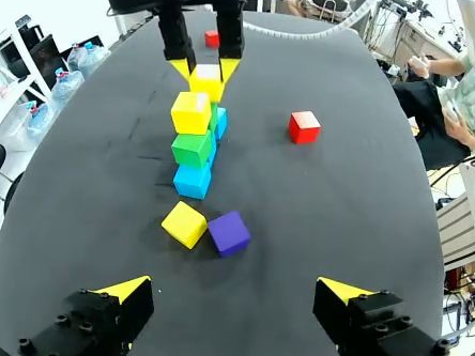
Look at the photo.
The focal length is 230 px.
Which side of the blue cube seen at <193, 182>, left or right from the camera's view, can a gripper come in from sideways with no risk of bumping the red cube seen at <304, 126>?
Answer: left
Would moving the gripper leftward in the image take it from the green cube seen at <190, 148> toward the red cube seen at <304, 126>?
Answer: no
